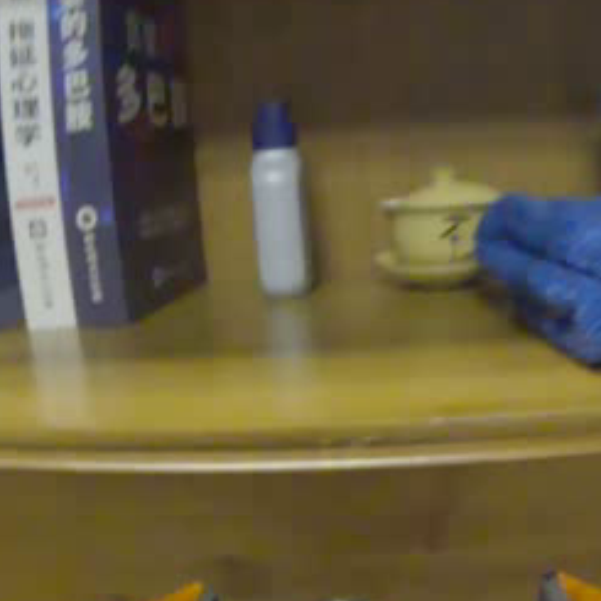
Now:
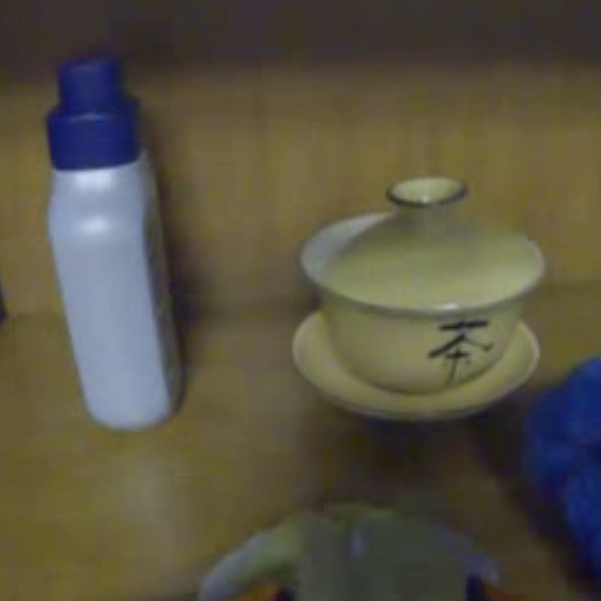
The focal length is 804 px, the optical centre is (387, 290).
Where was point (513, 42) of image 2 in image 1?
[504, 106]
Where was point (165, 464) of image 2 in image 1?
[300, 318]
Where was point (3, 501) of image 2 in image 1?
[211, 311]
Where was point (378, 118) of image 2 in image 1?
[431, 153]
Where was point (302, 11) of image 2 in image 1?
[385, 94]
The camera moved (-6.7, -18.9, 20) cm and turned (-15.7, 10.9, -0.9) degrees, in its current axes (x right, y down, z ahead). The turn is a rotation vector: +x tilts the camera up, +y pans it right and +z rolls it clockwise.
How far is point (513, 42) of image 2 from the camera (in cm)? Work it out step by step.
Same point in image 1: (504, 106)
Lens distortion: too large to triangulate
Depth by eye: about 31.9 cm
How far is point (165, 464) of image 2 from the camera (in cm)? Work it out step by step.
Same point in image 1: (300, 318)
Lens distortion: too large to triangulate
Depth by eye: about 24.7 cm
